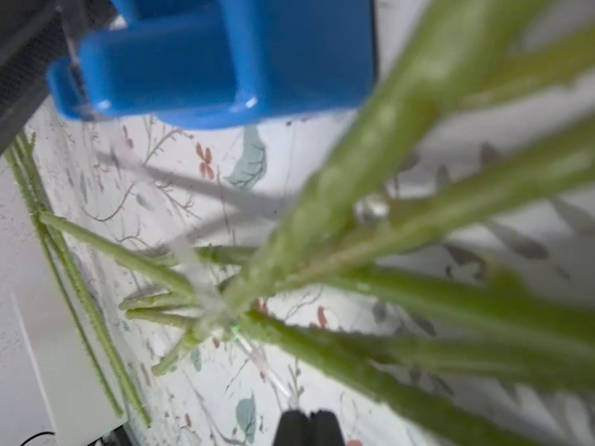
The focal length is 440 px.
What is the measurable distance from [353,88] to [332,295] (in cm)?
5.0

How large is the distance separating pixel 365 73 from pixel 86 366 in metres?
0.427

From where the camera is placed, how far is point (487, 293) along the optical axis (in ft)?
0.237

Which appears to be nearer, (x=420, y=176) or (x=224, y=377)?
(x=420, y=176)

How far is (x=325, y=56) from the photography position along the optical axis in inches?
2.74

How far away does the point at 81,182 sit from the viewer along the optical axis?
1.095 feet

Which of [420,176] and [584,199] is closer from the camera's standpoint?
[584,199]

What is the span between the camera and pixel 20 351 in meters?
0.679

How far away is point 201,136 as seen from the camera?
5.70 inches

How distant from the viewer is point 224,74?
0.216 ft

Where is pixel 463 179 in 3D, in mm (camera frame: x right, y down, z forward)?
(27, -7, 70)

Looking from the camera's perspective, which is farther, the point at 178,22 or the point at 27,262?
the point at 27,262

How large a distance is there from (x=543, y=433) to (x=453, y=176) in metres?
0.041

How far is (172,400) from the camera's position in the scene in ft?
0.930

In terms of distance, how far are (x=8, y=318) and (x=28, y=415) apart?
15.6 cm

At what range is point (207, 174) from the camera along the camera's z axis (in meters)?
0.149

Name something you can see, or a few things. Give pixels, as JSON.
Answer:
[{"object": "thin clear strip", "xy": [208, 302]}]

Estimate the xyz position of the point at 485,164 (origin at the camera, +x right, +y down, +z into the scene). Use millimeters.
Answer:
(29, -8, 66)
